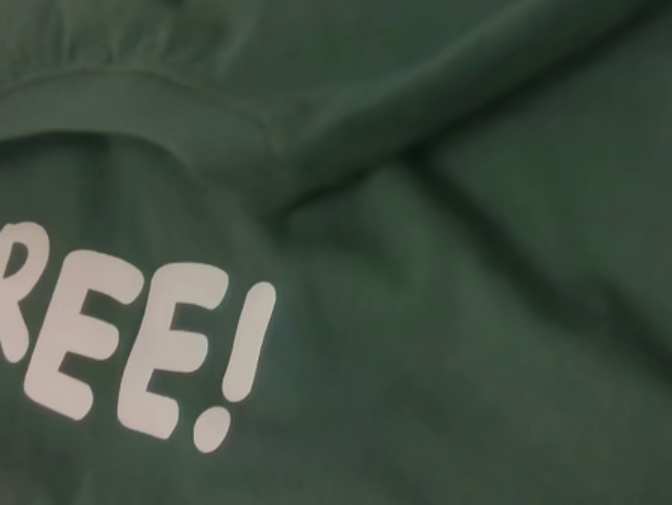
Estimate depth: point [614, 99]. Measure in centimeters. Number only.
23.8
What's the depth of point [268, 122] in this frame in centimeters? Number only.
26.9
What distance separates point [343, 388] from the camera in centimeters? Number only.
25.4
